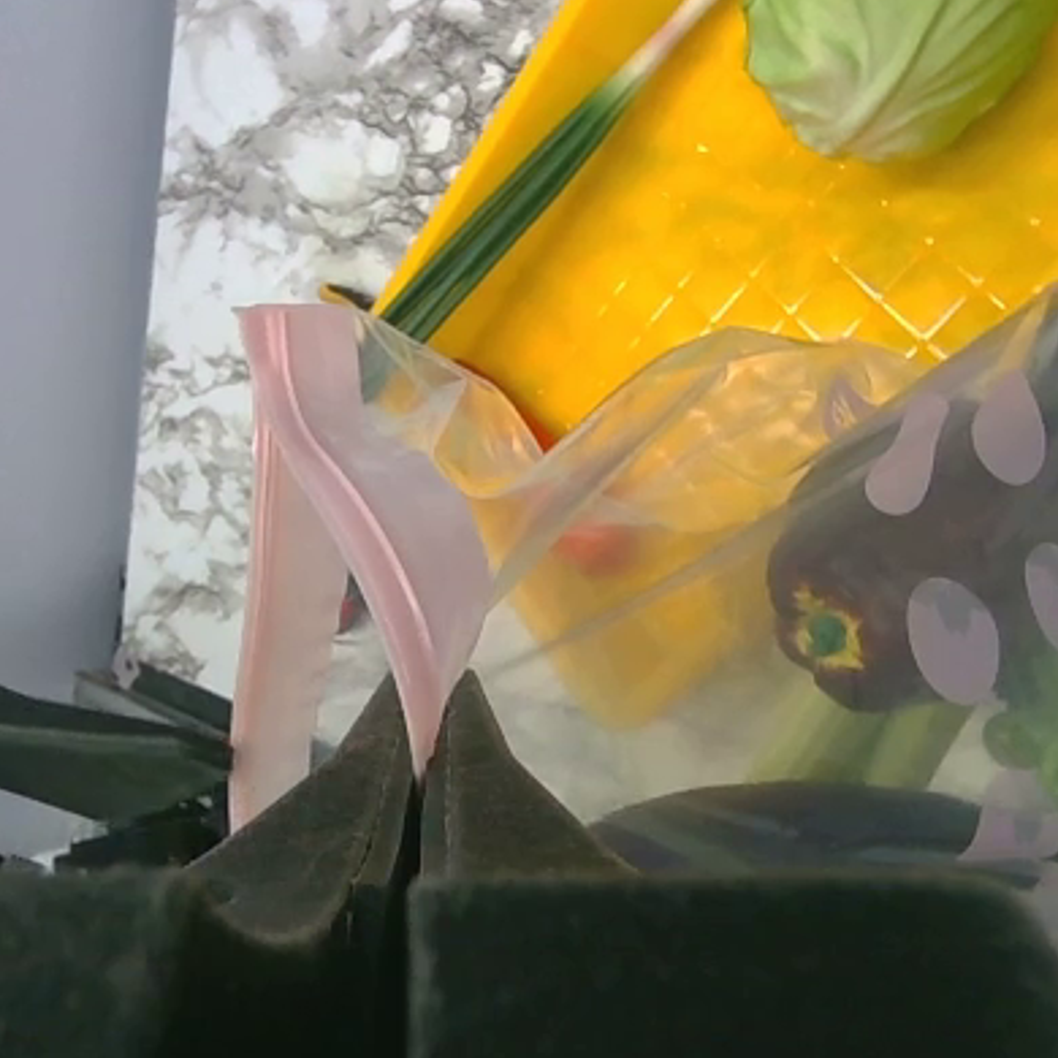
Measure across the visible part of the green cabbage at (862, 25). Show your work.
Actual size ~ 9.6 cm
Endpoints: (750, 25), (1051, 25)
Size in pixels = 1051 - 750 = 301 px
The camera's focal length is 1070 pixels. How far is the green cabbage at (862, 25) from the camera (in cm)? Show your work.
Depth = focal length * actual size / size in pixels = 1070 * 9.6 / 301 = 34.1 cm
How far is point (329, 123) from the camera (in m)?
0.654
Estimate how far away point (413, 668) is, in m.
0.125
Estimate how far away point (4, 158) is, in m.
0.755
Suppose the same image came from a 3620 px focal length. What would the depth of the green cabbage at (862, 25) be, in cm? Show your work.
Depth = focal length * actual size / size in pixels = 3620 * 9.6 / 301 = 115.5 cm
